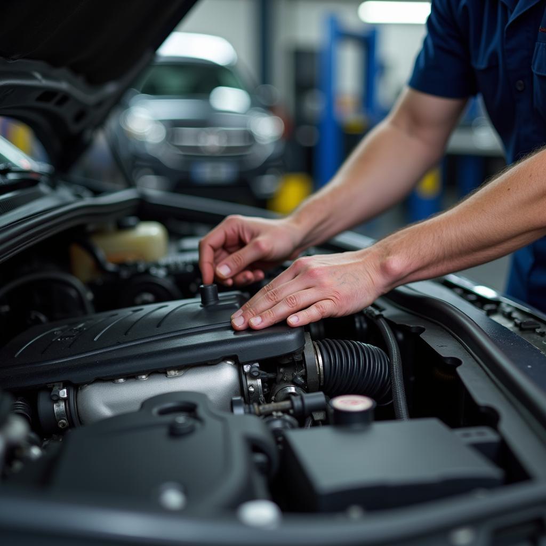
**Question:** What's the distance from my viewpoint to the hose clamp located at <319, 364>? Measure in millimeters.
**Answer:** 1151 mm

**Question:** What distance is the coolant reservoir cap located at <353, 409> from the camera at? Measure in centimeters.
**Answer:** 94.8 cm

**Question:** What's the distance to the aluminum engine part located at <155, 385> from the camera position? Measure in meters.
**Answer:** 1.111 m

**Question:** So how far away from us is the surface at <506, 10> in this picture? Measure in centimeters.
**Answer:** 139.9 cm

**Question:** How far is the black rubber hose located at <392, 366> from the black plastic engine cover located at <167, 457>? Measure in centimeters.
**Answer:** 36.0 cm

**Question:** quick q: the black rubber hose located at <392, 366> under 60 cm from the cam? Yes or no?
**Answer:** no

